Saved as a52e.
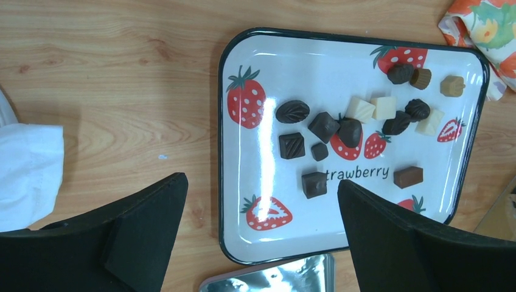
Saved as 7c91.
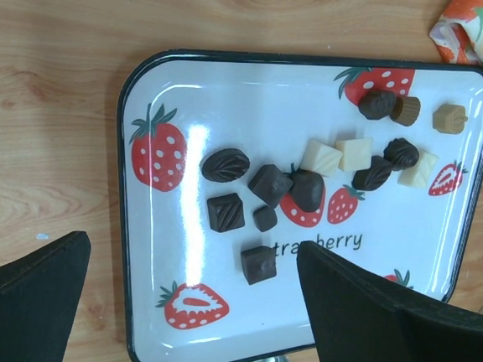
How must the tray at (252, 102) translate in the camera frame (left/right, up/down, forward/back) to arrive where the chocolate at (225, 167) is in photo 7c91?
Left 21 millimetres, then down 50 millimetres, then back 4 millimetres.
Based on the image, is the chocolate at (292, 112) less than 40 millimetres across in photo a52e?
Yes.
